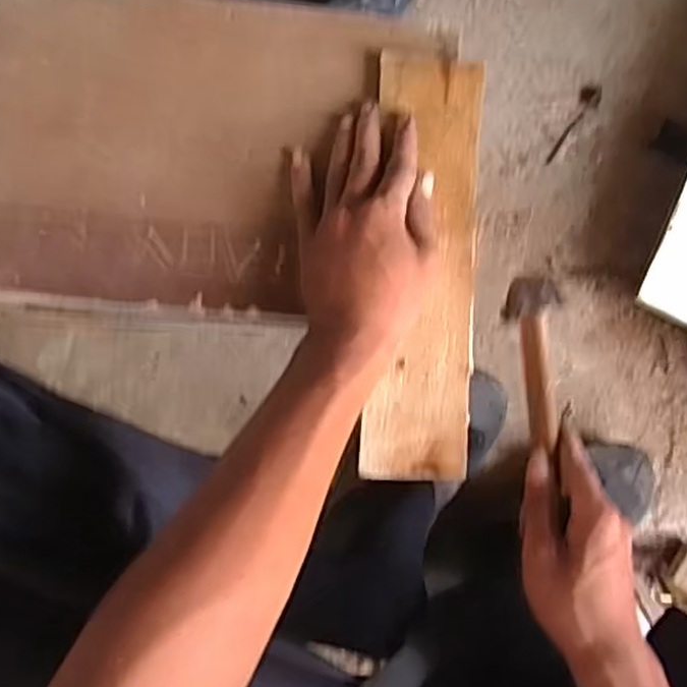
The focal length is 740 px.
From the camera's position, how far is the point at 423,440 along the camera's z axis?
0.484 metres

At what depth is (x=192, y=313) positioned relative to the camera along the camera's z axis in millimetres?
523

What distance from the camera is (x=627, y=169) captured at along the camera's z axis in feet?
2.365

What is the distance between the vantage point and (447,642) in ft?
2.145

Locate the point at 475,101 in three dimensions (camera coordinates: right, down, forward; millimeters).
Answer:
(95, -169, 510)

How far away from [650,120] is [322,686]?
0.621m

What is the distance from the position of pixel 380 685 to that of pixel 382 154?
0.328m

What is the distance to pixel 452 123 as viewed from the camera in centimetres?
50.9

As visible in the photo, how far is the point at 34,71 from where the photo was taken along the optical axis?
0.543 metres

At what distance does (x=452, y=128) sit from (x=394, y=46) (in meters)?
0.072

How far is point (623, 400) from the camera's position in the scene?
69.9 cm

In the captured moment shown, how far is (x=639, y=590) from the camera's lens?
701 millimetres

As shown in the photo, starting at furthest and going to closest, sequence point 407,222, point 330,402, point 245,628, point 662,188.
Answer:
point 662,188
point 407,222
point 330,402
point 245,628

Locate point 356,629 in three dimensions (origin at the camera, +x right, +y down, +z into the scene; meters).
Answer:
(0.015, 0.238, 0.613)

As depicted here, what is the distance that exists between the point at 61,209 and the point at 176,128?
0.093m

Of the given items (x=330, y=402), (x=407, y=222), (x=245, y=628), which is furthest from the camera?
(x=407, y=222)

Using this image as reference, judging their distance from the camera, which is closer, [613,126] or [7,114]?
[7,114]

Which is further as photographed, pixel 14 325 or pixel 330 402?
pixel 14 325

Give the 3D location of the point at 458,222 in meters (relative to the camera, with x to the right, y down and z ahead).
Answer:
(0.081, -0.083, 0.499)

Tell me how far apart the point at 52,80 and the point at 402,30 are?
0.792 feet

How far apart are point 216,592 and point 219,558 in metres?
0.016

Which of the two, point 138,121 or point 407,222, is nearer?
point 407,222

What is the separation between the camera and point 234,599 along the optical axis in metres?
0.339
